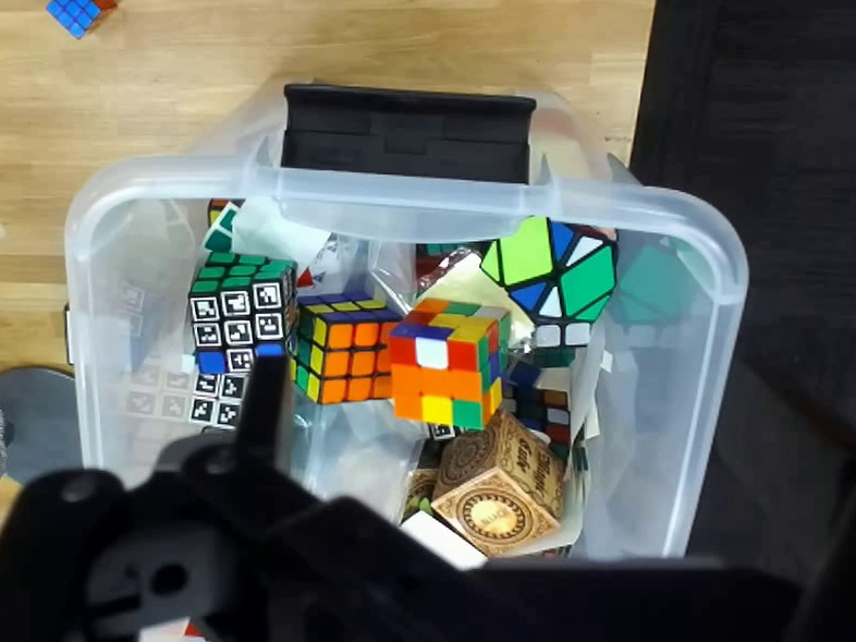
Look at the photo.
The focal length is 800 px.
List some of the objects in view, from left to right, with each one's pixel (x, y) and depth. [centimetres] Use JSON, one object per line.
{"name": "clear plastic bin", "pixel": [134, 232], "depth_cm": 40.0}
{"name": "black rubik's cube", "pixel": [217, 399], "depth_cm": 53.2}
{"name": "black rubik's cube", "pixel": [242, 309], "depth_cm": 46.3}
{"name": "stickerless puzzle cube", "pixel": [341, 354], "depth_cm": 49.3}
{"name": "stickerless puzzle cube", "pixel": [447, 358], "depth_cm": 46.2}
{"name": "black rubik's cube", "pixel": [539, 398], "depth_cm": 58.2}
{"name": "stickerless puzzle cube", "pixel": [562, 275], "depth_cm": 44.5}

